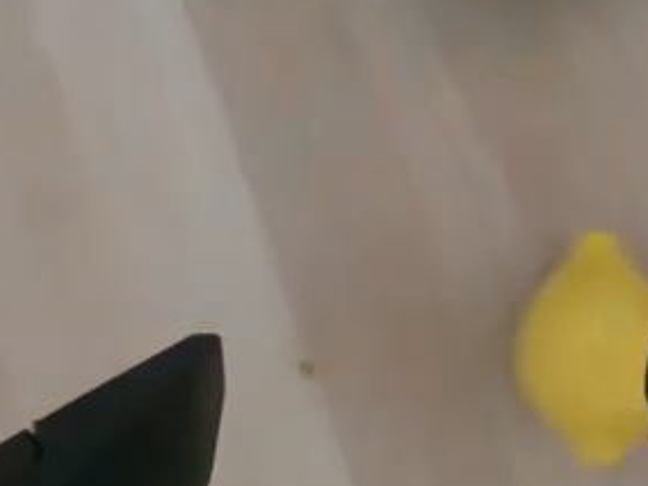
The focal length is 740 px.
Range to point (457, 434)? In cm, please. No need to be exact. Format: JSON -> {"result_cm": 22}
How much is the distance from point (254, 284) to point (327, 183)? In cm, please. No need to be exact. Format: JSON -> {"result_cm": 4}
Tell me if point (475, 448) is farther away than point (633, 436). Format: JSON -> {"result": true}
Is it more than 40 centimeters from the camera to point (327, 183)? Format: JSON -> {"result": false}
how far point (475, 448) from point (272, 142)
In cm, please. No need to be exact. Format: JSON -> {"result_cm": 11}
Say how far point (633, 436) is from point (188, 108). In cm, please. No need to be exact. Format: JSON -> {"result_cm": 16}
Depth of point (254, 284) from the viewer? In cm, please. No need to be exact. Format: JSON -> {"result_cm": 23}
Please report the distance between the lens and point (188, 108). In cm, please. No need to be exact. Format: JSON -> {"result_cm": 23}
